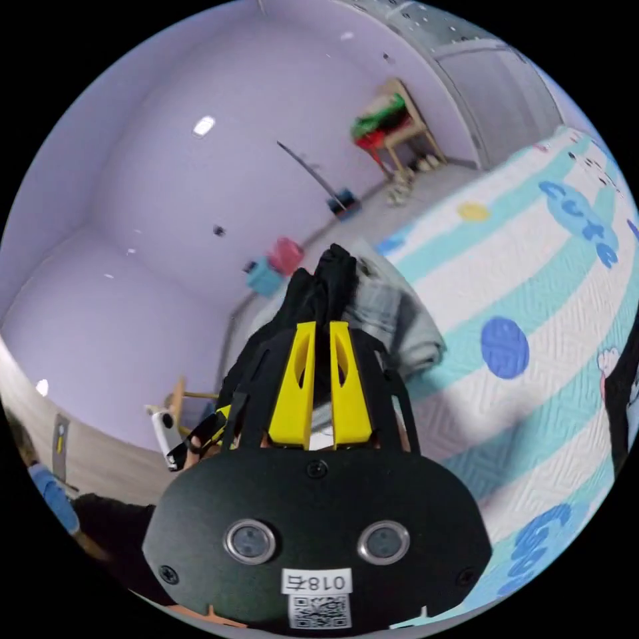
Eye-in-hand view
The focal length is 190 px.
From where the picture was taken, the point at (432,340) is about 5.2 inches away.
